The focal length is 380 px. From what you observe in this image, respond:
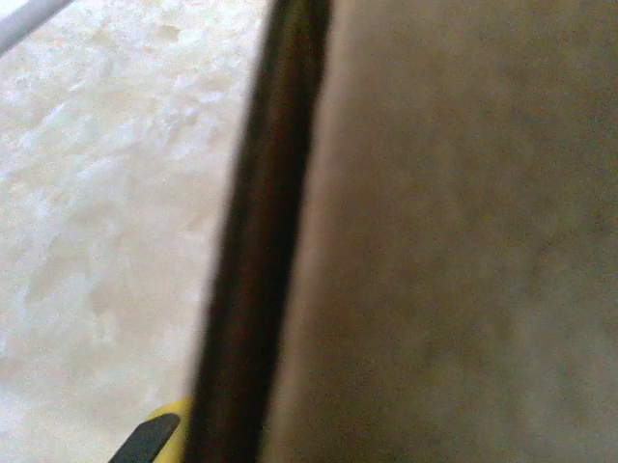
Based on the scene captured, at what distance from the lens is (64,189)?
199 millimetres

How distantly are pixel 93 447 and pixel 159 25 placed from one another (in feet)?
0.784

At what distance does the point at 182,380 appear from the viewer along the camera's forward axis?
0.156 m

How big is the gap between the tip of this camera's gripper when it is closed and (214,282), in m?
0.088

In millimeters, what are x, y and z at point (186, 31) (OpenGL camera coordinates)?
(-73, 129, -238)

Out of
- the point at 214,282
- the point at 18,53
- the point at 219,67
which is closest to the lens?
the point at 214,282

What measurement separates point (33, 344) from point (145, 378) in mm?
57

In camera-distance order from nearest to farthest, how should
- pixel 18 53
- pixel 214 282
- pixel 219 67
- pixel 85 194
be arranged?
pixel 214 282
pixel 85 194
pixel 219 67
pixel 18 53

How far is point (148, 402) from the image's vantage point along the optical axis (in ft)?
0.505

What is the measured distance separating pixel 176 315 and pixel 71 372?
0.050 meters

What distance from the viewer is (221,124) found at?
0.206 metres

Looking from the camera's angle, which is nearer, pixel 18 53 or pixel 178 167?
pixel 178 167

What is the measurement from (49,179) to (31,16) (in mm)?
149

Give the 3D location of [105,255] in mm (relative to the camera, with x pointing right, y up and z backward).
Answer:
(-95, -10, -182)

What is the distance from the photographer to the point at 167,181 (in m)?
0.195

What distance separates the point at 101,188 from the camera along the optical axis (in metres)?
0.197

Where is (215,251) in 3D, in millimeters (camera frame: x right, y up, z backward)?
(-40, -8, -177)

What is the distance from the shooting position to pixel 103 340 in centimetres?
16.6

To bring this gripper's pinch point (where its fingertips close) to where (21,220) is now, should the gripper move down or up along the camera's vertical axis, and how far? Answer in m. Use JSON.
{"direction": "up", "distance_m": 0.042}

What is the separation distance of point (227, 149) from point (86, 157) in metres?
0.079

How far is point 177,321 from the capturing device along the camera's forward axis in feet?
0.545

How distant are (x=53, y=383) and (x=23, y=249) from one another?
0.071m

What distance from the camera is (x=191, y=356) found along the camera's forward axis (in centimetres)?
16.0

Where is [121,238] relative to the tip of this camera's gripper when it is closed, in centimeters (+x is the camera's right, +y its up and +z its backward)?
(-8.9, 3.2, -9.1)

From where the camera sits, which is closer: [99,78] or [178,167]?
[178,167]

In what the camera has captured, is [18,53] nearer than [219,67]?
No
